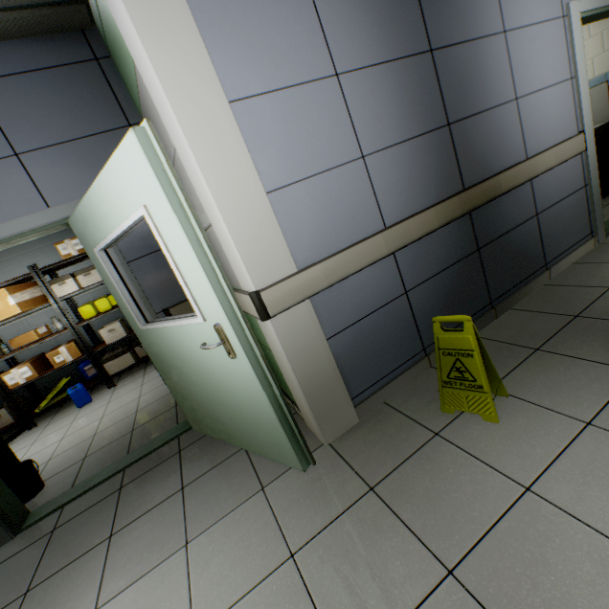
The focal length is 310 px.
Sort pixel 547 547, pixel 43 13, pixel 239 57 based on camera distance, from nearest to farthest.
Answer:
pixel 547 547
pixel 239 57
pixel 43 13

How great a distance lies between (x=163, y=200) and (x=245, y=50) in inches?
37.3

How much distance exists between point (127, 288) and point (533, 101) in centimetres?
367

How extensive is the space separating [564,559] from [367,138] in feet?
7.34

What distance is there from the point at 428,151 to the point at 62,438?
528 cm

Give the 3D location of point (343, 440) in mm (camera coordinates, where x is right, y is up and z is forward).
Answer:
(257, -907, 2032)

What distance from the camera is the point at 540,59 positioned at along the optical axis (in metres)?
2.59

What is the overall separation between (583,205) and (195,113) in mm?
3668

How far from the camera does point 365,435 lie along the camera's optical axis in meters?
2.01

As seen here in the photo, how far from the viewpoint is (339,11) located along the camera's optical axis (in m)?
1.82

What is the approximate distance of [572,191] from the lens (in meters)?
2.96

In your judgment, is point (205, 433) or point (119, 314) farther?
point (119, 314)

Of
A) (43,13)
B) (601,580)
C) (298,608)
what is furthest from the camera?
(43,13)

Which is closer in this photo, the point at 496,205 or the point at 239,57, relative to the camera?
the point at 239,57

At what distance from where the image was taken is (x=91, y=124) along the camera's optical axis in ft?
7.86

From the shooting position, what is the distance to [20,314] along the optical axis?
15.4ft

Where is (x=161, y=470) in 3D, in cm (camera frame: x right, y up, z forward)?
(-118, -137, 251)

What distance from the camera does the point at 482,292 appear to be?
2583mm

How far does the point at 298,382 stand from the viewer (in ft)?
6.30

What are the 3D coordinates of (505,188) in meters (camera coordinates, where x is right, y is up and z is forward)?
(1.63, 0.94, 2.49)

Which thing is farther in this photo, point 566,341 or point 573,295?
point 573,295

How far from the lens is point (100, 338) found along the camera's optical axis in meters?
5.77

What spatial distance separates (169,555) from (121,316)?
5105 millimetres
